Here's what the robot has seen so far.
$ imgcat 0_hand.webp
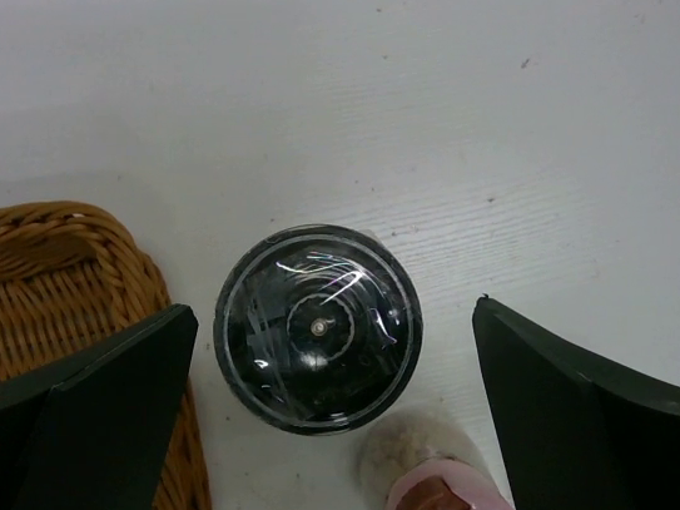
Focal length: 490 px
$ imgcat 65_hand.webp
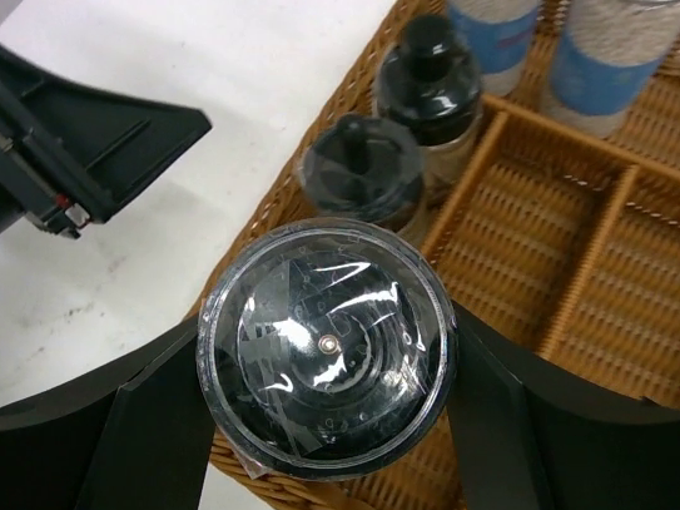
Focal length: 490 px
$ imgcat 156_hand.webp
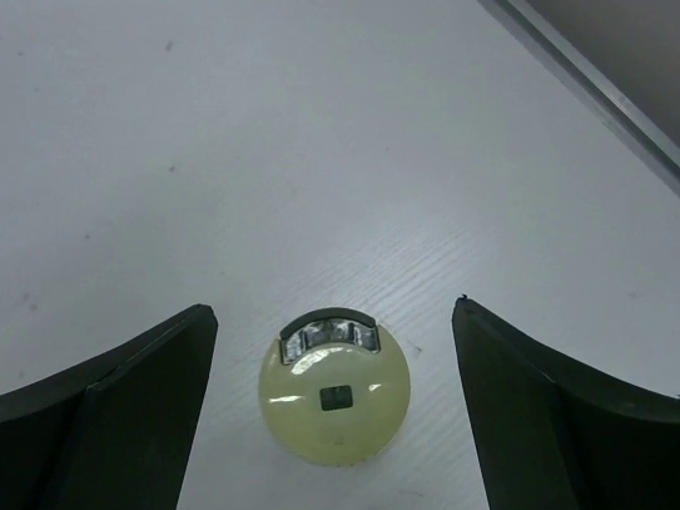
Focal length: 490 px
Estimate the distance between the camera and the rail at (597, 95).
roughly 12 inches
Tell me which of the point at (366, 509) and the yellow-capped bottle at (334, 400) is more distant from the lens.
the point at (366, 509)
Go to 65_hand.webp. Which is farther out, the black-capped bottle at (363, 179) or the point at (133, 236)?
the point at (133, 236)
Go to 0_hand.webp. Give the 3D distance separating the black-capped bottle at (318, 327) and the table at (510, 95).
roughly 9 inches
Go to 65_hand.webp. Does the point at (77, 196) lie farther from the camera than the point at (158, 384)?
yes
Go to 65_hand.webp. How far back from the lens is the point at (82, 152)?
roughly 9 inches
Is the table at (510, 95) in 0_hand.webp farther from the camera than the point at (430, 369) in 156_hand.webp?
yes
